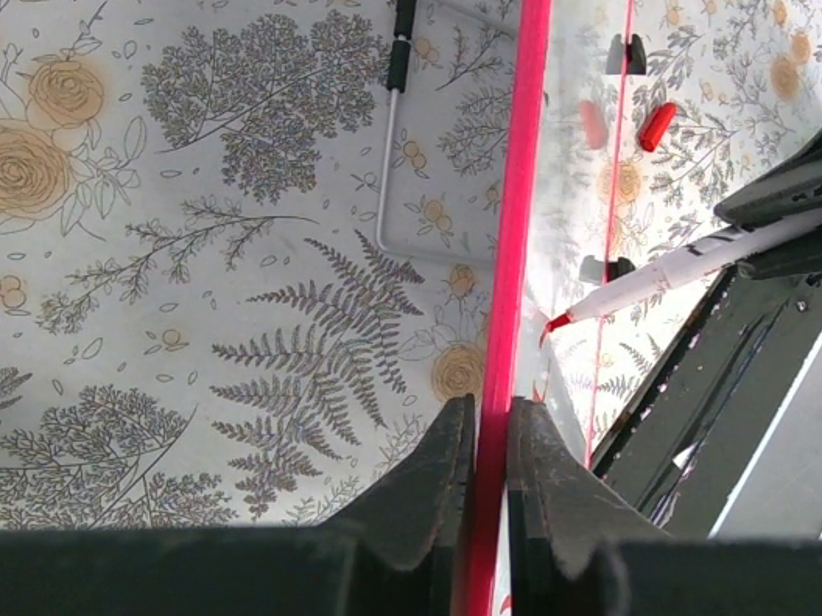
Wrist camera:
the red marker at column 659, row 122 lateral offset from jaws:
right: 11.0 cm
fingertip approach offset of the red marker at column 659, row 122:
34.7 cm
